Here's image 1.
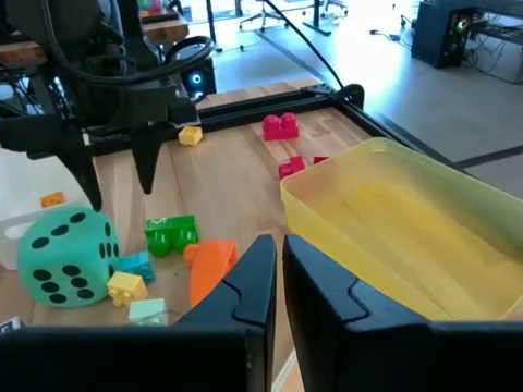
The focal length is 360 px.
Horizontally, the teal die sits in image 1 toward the left.
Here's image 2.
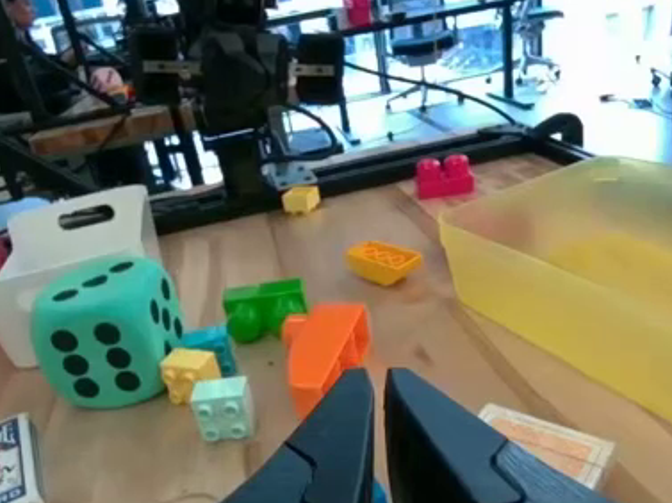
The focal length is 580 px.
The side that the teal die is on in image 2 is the left.
